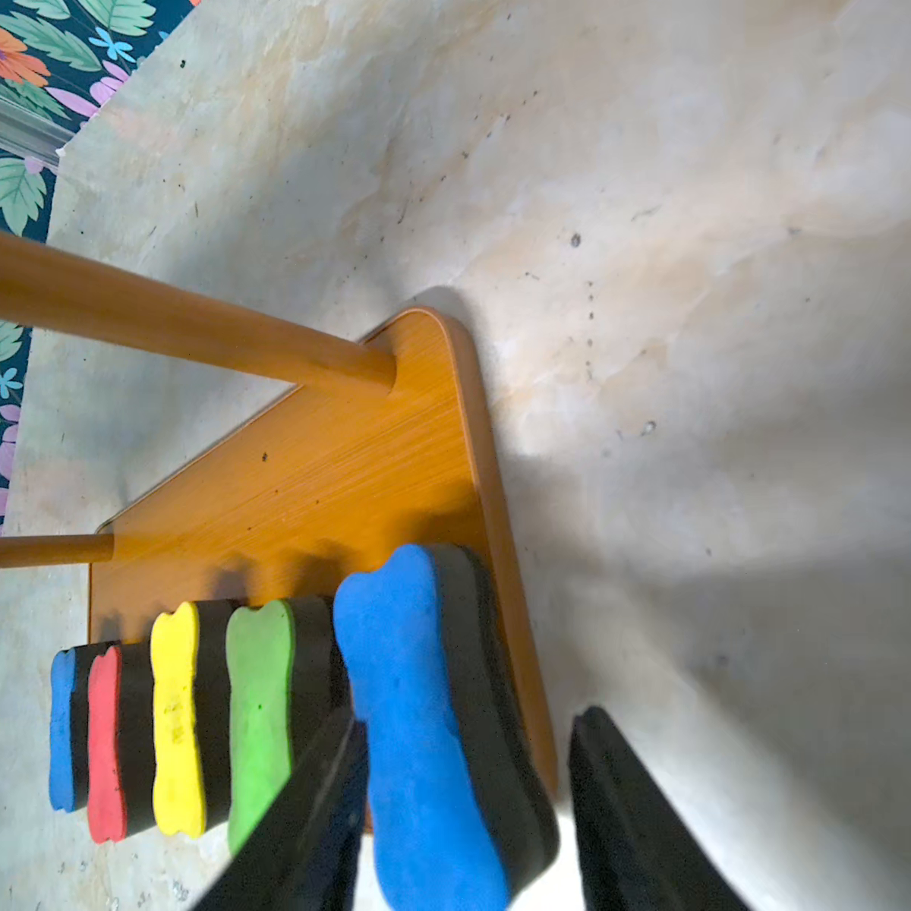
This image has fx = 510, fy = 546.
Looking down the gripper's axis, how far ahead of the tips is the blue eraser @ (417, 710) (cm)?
1.2 centimetres forward.
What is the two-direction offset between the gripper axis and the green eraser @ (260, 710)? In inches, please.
Shift 2.2 inches left and 1.8 inches down.
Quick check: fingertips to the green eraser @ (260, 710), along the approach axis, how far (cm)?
About 3.9 centimetres.
